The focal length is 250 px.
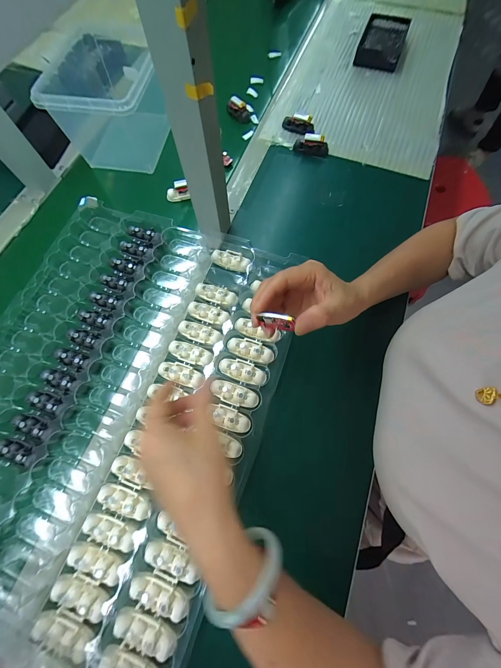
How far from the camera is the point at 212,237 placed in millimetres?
396

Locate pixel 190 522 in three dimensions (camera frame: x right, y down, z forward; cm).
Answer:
(-4.0, 12.4, 16.6)

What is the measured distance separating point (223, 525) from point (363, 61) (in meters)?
0.86

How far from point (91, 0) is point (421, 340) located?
72.8 cm

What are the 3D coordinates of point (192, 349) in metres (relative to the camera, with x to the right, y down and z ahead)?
(-0.079, 0.021, 0.344)

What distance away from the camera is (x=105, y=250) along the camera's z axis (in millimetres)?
396

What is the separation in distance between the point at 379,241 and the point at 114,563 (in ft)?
2.07

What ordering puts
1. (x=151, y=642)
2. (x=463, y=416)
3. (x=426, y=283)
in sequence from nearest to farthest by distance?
1. (x=463, y=416)
2. (x=151, y=642)
3. (x=426, y=283)

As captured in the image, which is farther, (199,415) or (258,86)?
(258,86)

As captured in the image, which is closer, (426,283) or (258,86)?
(426,283)

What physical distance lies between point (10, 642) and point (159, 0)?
1.783 ft

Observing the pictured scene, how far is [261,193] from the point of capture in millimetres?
461

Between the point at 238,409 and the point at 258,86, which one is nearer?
the point at 238,409

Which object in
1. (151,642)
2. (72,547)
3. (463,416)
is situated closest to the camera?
(463,416)

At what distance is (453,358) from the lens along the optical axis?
0.688 ft

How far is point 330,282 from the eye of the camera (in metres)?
0.25

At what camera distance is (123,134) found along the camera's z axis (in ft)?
1.33

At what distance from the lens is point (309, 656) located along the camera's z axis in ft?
0.58

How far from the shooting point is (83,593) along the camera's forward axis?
0.869 ft

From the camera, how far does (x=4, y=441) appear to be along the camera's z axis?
0.31 meters

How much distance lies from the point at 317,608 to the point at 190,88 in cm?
46.0

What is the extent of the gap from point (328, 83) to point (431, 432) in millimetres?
729

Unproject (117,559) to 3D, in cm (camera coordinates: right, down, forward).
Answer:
(-14.6, 24.8, 27.7)
